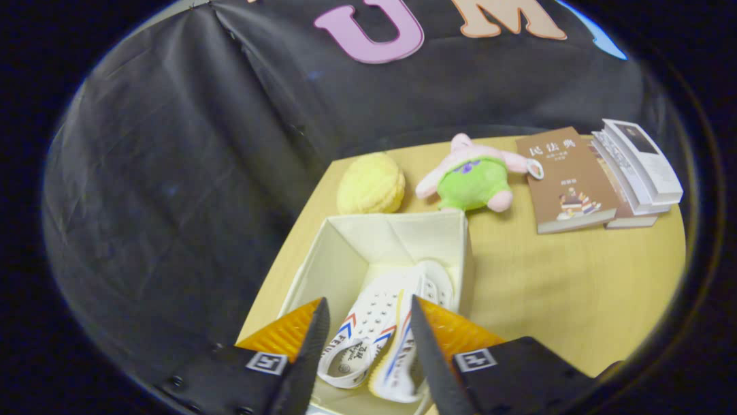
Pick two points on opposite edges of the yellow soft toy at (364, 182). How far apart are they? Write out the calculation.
Real size ≈ 15.3 cm
Opposite edges: (339, 184), (404, 181)
Apparent size = √((404 - 339)² + (184 - 181)²) = 65 px
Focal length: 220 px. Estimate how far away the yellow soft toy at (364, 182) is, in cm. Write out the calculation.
Depth = focal length · real size / apparent size = 220 · 15.3 / 65 = 51.8 cm
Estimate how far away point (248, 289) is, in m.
0.737
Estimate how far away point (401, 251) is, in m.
0.334
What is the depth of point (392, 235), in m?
0.303
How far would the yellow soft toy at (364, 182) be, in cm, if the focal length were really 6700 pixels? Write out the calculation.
Depth = focal length · real size / apparent size = 6700 · 15.3 / 65 = 1577.1 cm
